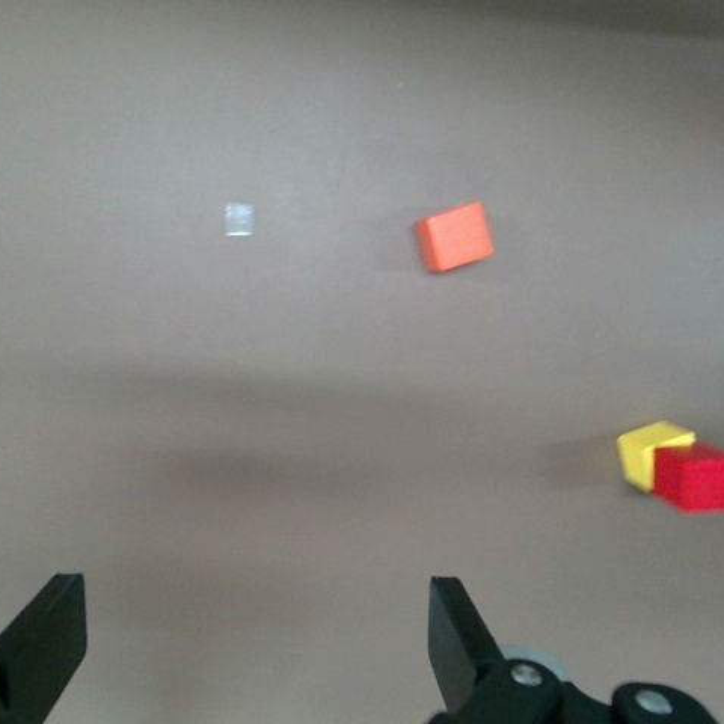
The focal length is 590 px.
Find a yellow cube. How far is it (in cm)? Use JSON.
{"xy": [638, 444], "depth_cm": 58.1}
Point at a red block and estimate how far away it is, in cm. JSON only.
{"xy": [694, 475], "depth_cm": 51.5}
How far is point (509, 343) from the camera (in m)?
0.587
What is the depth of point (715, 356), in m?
0.596
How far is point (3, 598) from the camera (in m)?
0.616
